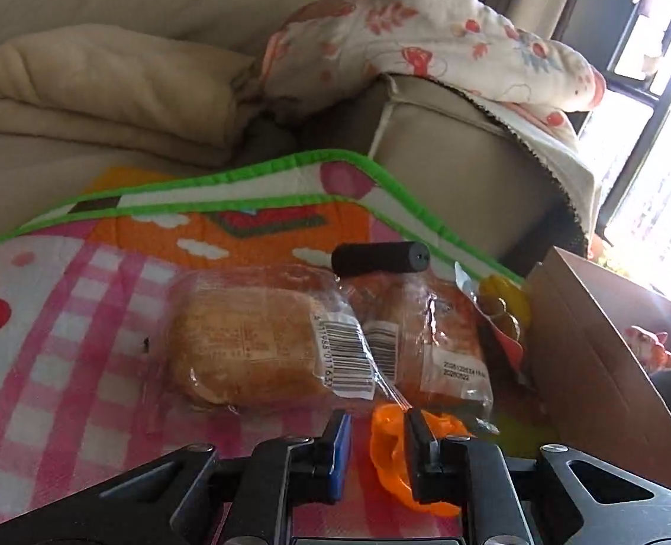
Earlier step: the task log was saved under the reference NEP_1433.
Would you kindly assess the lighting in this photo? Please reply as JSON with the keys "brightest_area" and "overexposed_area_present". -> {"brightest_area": "window at the upper right", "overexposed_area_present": true}
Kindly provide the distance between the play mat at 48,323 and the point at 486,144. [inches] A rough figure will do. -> about 14 inches
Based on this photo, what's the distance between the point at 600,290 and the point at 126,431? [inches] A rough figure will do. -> about 13 inches
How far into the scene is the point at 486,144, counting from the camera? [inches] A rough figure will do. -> about 14 inches
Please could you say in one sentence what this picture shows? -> A gripper is positioned in front of wrapped bread-like packages and other small items on a colourful mat beside a beige sofa.
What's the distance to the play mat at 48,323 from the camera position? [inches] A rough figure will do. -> about 7 inches
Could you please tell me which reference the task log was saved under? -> It was NEP_1433.
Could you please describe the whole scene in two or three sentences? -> Two clear-wrapped packages of what looks like bread lie on a colourful mat with a pink checked pattern and a green edge, along with a black cylindrical item, an orange object and a cardboard box on the right. Behind them is a beige sofa with a patterned cloth draped over part of it, and a bright window is at the upper right. Dark gripper jaws reach in from the bottom of the view.
